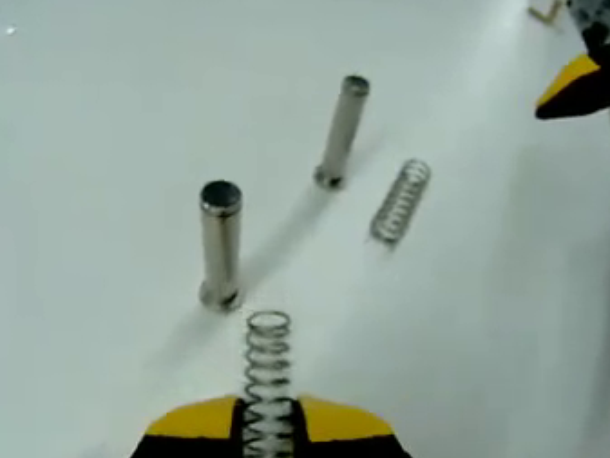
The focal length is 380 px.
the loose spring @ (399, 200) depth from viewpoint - 190 millimetres
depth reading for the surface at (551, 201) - 223 millimetres
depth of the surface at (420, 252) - 177 millimetres
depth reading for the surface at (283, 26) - 311 millimetres
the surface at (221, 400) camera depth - 101 millimetres
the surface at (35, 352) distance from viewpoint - 114 millimetres
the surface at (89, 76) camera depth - 224 millimetres
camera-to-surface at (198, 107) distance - 216 millimetres
